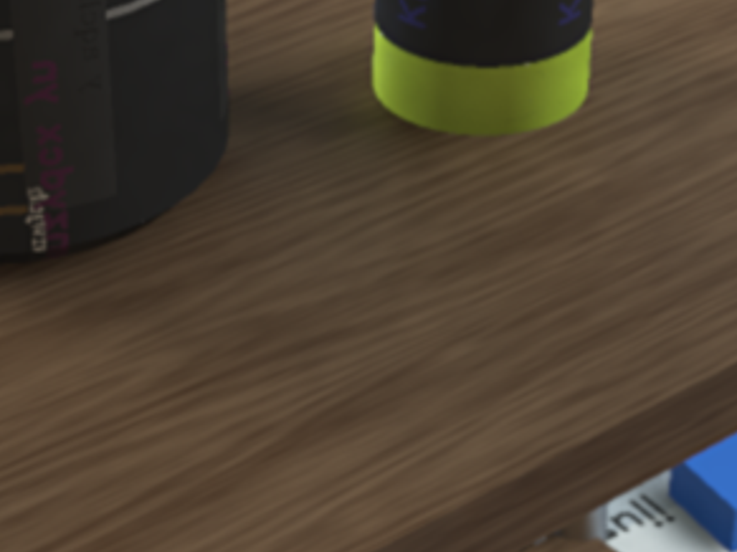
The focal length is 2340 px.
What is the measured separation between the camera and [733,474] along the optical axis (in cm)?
79.7

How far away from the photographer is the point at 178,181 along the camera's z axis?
16.74 inches

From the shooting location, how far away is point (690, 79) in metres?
0.48

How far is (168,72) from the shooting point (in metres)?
0.41

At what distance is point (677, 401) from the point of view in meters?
0.39

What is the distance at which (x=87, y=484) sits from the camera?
0.37m
